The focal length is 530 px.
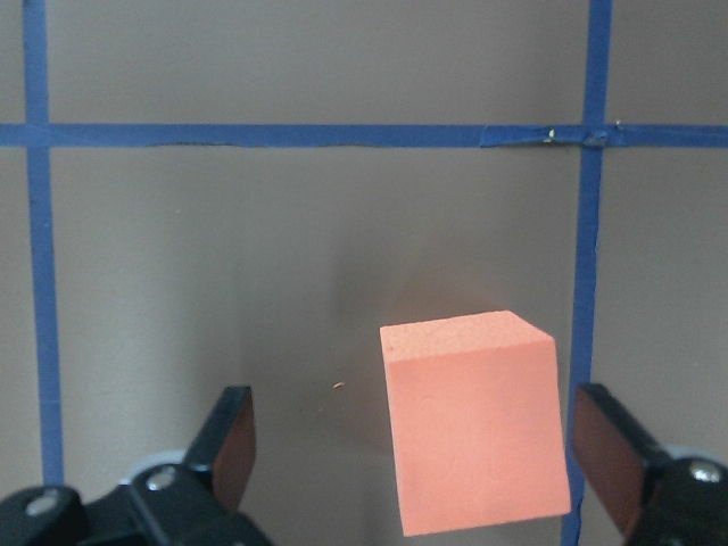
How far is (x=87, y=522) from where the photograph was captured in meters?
0.096

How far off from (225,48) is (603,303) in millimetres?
201

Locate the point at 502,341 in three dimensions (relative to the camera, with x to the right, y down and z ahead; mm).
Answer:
(46, 25, 188)

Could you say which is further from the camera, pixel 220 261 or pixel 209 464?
pixel 220 261

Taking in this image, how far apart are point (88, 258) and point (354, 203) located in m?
0.120

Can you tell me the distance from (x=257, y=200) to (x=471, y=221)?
0.095m

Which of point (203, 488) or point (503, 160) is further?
point (503, 160)

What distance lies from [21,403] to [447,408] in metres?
0.193

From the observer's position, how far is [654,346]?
0.244 metres

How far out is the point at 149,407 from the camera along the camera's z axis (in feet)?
0.789

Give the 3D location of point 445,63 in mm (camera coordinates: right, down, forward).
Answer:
(31, -90, 231)

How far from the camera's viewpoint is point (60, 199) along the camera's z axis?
0.760 feet

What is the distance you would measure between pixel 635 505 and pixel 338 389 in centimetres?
15.1

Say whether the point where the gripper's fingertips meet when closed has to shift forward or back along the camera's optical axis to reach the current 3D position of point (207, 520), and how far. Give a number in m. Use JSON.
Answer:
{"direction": "back", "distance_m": 0.076}

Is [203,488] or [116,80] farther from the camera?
[116,80]

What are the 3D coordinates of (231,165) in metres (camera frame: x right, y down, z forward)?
(-0.062, -0.046, 0.232)

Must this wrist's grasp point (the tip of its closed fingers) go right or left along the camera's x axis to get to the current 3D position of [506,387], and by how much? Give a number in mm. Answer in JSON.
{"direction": "right", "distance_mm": 34}

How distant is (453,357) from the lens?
0.182 metres

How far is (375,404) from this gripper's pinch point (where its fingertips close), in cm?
8.7

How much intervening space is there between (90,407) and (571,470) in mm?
223

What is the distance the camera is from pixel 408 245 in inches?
9.33

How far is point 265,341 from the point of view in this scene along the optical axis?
0.785 ft

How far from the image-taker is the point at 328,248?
23.6cm

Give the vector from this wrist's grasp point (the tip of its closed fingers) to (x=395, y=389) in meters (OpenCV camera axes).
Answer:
(-0.004, 0.002, 0.023)

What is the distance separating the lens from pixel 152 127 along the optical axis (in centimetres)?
22.9
